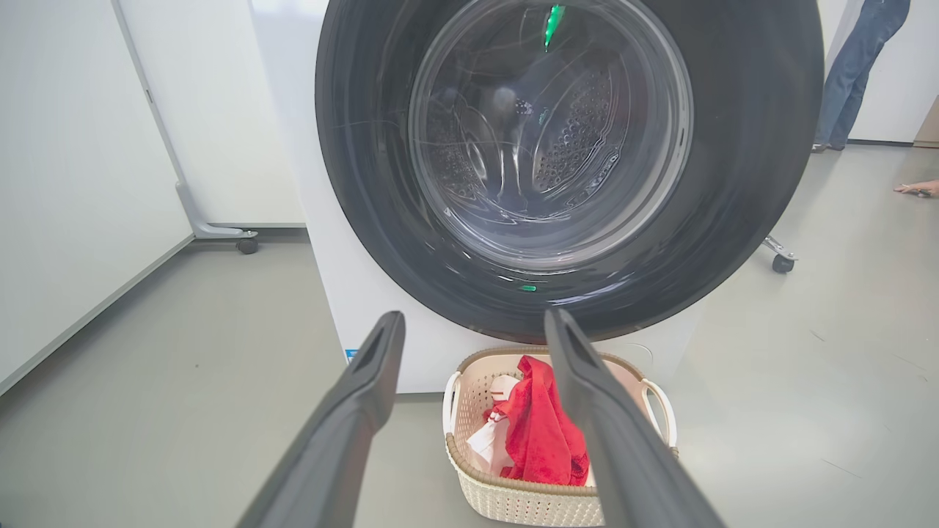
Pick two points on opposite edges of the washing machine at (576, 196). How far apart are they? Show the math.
True size ≈ 49.7 cm
Edge pixels: (300, 196), (790, 196)
Size in pixels = 790 − 300 = 490 px
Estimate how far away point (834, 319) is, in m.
0.79
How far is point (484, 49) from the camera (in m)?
0.37
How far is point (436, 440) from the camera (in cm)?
54.0
